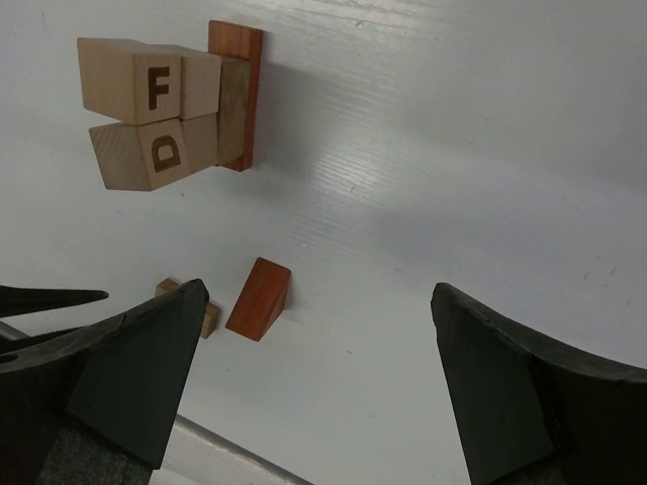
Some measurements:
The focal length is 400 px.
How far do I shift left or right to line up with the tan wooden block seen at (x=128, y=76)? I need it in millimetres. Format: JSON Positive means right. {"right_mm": -80}
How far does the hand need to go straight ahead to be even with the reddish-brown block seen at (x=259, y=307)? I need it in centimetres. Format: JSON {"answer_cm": 7.3}
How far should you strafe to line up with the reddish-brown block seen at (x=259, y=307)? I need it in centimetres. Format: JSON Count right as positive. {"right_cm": -5.0}
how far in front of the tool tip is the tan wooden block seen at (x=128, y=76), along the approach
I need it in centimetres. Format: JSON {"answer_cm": 7.5}
